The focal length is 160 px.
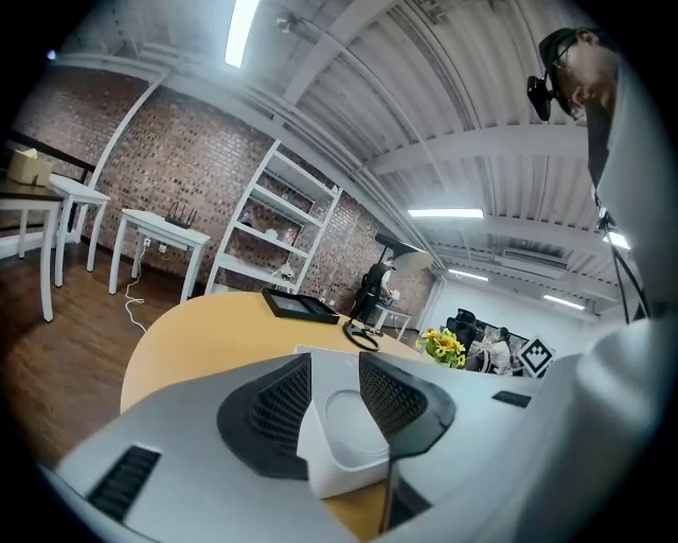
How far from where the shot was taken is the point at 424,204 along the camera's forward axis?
116.04 inches

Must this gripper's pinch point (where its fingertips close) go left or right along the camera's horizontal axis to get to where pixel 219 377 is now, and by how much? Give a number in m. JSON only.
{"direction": "left", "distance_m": 0.067}

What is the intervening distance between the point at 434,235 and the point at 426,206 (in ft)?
4.060

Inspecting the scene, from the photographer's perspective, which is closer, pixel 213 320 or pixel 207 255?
pixel 213 320

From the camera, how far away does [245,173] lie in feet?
5.965

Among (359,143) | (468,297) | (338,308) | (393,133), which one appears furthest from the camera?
(468,297)

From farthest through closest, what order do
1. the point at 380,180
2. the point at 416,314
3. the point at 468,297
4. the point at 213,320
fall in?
the point at 416,314 > the point at 468,297 > the point at 380,180 > the point at 213,320

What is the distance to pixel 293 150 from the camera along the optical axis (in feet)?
6.749

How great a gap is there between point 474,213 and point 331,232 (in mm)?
2231

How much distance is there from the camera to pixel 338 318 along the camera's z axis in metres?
0.700

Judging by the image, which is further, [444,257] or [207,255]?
[444,257]

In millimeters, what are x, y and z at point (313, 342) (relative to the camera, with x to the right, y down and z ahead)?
(-77, 220, 453)

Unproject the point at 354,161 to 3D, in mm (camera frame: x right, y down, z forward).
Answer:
(230, -1598, 2130)

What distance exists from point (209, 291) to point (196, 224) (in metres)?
0.988

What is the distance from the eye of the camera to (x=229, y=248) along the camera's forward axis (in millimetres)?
1906

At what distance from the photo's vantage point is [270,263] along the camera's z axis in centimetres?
226.5

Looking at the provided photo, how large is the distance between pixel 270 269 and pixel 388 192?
2.438m

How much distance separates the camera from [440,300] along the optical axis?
4944 millimetres

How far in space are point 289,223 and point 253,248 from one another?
64.2 centimetres

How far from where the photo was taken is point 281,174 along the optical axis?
187.3cm

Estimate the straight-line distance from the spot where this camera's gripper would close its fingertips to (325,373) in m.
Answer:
0.145

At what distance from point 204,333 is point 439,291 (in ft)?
19.987

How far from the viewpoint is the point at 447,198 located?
2.482 metres

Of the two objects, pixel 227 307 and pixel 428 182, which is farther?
pixel 428 182

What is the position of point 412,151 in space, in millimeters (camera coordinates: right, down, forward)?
(1011, -1616, 1798)

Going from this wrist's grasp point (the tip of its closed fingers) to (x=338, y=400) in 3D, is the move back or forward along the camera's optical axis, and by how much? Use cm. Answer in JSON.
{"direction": "forward", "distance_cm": 5.5}

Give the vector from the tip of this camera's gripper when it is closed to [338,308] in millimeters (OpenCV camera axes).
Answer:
(-17, 740, 3067)
